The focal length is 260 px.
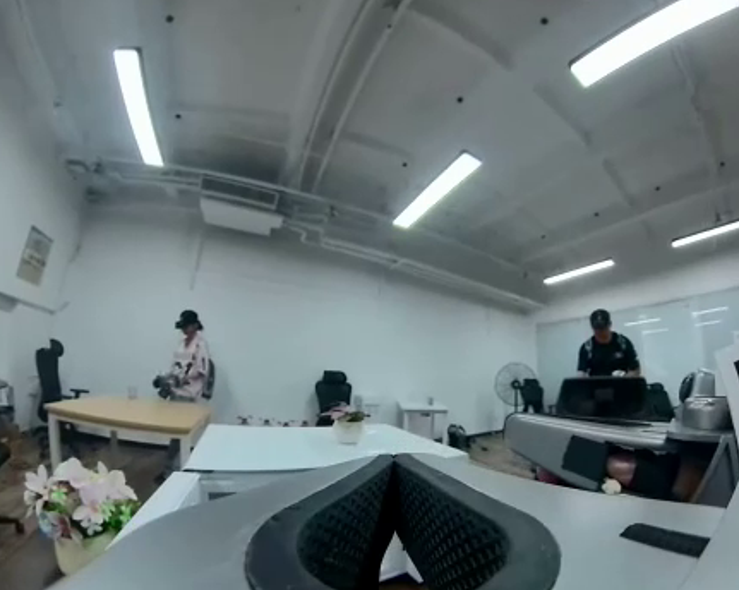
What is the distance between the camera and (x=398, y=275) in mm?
4307

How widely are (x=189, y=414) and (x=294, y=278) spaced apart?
2.306m

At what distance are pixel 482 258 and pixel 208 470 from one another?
5498 millimetres

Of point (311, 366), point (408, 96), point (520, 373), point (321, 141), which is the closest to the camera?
point (408, 96)

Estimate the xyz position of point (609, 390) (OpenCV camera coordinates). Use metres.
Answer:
(0.794, 0.292, 0.622)

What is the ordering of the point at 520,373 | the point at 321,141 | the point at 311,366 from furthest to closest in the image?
the point at 520,373
the point at 311,366
the point at 321,141

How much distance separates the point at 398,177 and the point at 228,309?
2.811 metres

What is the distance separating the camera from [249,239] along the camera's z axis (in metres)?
3.499

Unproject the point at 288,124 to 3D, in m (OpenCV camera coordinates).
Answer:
(-0.852, -1.815, 2.500)

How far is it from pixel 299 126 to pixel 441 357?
3.830 meters

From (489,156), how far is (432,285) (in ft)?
7.549

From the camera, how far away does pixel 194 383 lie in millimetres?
2238

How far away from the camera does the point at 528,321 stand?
5.468 m

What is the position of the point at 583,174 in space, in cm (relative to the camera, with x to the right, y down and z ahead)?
(280.2, -171.5, 273.5)

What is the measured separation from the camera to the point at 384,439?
0.500 m

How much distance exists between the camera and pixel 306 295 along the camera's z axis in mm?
3611

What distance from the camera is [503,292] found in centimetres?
443.6

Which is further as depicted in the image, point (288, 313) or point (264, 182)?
point (288, 313)

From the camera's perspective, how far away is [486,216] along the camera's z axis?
3987 mm

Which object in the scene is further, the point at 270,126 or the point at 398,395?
the point at 398,395

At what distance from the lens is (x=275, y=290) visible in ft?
11.354

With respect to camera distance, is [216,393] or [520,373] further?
[520,373]

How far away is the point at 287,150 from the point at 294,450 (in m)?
3.243
